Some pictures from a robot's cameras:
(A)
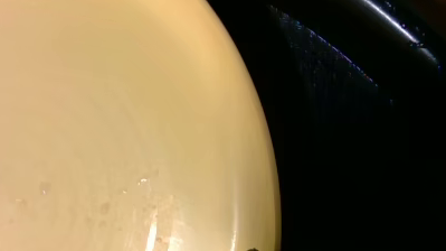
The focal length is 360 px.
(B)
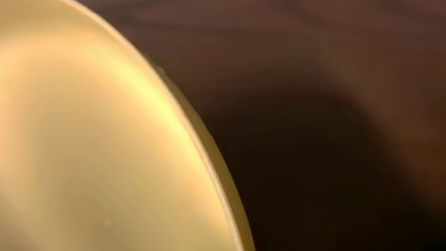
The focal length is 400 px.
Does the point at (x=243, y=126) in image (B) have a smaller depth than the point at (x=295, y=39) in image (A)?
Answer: Nope.
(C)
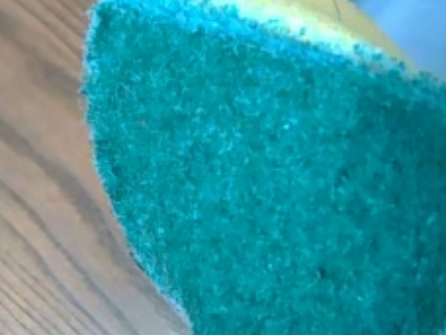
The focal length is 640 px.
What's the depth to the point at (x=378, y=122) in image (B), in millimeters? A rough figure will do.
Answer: Roughly 258 millimetres.
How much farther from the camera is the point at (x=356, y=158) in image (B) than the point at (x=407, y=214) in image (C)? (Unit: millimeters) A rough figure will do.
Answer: 190 millimetres.
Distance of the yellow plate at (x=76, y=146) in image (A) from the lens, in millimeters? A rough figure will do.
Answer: Roughly 125 millimetres.
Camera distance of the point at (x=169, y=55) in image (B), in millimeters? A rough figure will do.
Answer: Roughly 394 millimetres.
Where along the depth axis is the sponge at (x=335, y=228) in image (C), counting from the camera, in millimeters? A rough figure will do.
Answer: Roughly 62 millimetres.
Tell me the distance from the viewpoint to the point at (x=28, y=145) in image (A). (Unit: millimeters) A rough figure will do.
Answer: Roughly 129 millimetres.
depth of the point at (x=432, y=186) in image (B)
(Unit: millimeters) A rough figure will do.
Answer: Roughly 220 millimetres.
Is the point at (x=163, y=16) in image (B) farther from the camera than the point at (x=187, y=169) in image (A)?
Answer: Yep.
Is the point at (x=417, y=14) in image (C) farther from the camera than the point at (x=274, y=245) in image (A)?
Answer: Yep.
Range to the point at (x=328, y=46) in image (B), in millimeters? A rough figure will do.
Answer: Roughly 315 millimetres.
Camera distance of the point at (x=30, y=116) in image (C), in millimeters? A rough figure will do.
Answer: Roughly 358 millimetres.
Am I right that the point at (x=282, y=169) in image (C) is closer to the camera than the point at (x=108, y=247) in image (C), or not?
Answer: Yep.
